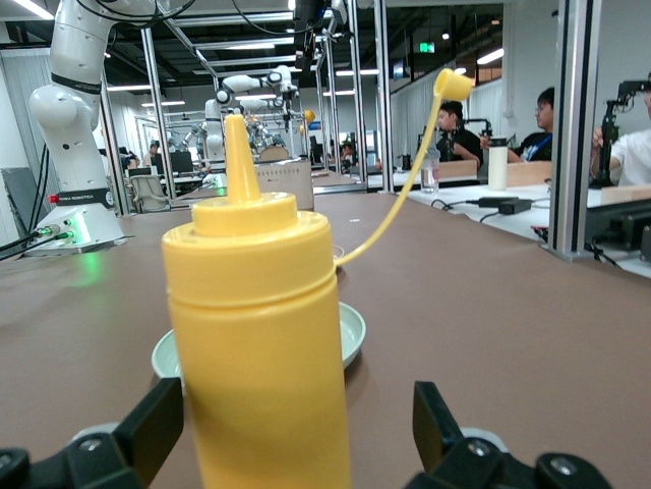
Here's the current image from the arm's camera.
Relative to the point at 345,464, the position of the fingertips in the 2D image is higher.
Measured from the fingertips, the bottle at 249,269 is 74 millimetres away.
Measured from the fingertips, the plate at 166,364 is 228 millimetres away.
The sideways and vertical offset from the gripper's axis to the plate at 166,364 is 130 millimetres to the left and 64 millimetres down.
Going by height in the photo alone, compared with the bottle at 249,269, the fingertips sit lower.
